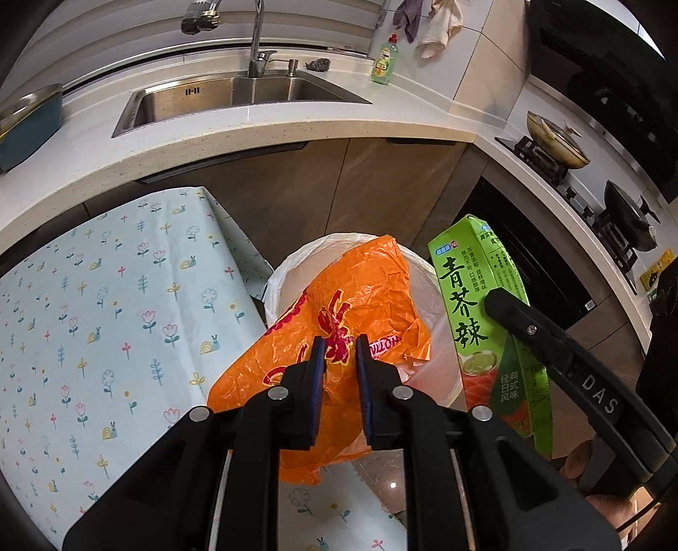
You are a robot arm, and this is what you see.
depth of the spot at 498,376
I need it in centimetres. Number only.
12.5
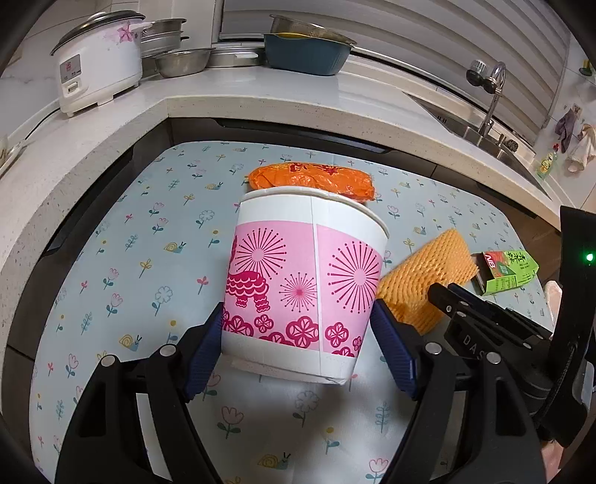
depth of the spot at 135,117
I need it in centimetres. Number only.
23.2
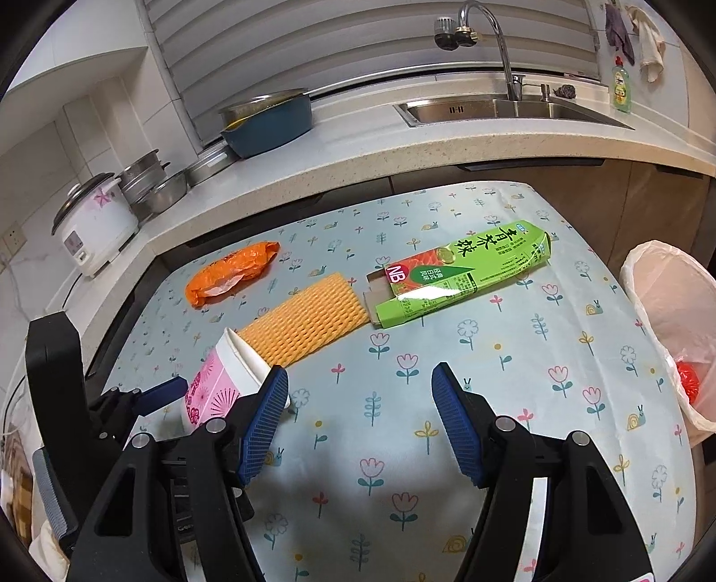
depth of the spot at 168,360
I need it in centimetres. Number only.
28.1
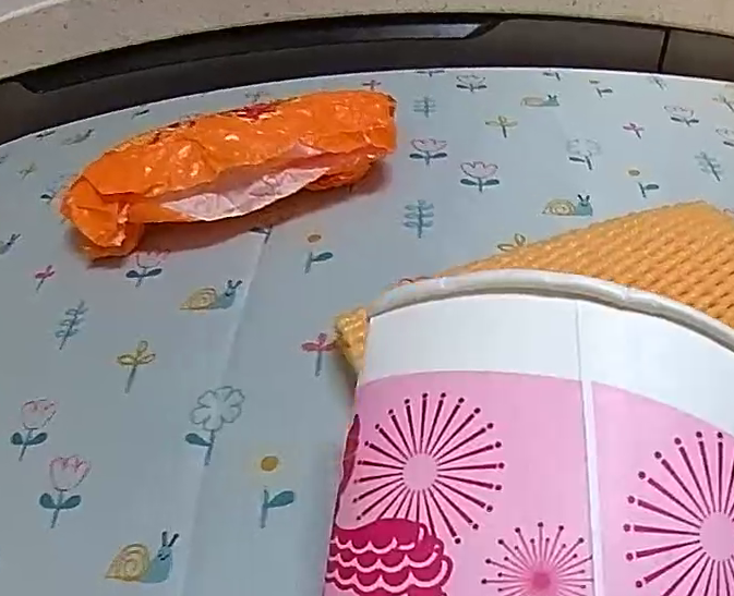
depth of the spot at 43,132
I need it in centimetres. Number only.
38.2
